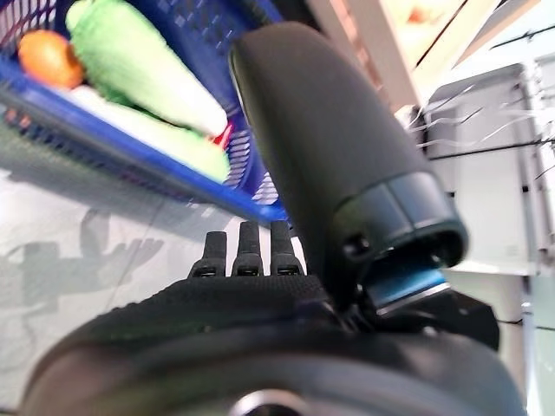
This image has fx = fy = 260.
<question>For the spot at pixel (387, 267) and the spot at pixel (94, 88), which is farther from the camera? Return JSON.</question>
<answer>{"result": "spot at pixel (94, 88)"}</answer>
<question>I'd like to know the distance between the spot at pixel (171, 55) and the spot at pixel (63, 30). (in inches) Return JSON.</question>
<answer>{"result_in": 6.0}</answer>
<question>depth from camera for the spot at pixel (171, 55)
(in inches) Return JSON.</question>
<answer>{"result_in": 16.5}</answer>
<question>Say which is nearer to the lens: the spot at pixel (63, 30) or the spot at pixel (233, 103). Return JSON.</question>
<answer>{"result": "spot at pixel (63, 30)"}</answer>
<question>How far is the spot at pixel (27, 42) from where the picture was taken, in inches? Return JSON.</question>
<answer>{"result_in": 13.9}</answer>
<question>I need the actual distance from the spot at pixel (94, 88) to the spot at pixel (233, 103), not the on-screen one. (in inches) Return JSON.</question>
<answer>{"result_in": 9.3}</answer>
